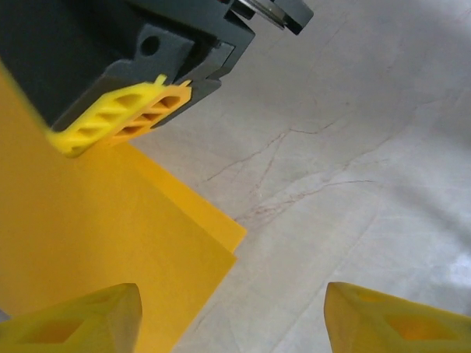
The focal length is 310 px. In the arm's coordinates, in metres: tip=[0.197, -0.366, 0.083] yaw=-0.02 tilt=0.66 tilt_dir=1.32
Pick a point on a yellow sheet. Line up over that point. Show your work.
Yellow sheet: pixel (95, 221)
Going straight down, the gripper lands at: (223, 290)
Error right in the picture ≈ -0.050 m
Error up in the picture ≈ 0.026 m
Picture right, in the arm's axes = (cos(yaw), sin(yaw)) = (cos(-0.02), sin(-0.02)) = (1.000, -0.020)
Picture up, in the arm's axes = (-sin(yaw), cos(yaw)) = (0.020, 1.000)
Move = error right × picture right + error up × picture up = -0.050 × (1.000, -0.020) + 0.026 × (0.020, 1.000) = (-0.049, 0.027) m
New position = tip + move = (0.197, -0.366) + (-0.049, 0.027) = (0.148, -0.339) m
Length of the move = √((-0.049)² + 0.027²) = 0.056 m
Lined up already (within 0.02 m)? 0.056 ≥ 0.02, so no
